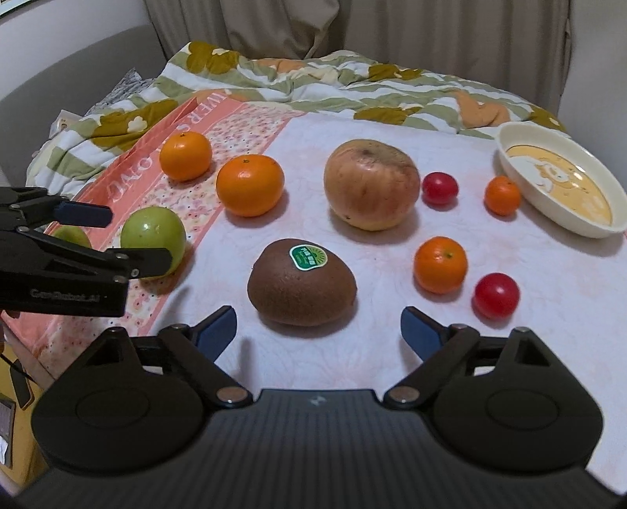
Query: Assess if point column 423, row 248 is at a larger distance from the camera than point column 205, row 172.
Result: no
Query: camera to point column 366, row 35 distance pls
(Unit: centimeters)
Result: 112.5 centimeters
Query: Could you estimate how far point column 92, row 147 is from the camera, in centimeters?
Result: 69.4 centimeters
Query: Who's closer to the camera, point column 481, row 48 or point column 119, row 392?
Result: point column 119, row 392
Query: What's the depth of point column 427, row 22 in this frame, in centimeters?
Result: 99.2 centimeters
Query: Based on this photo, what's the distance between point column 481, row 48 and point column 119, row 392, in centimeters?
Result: 156.5 centimeters
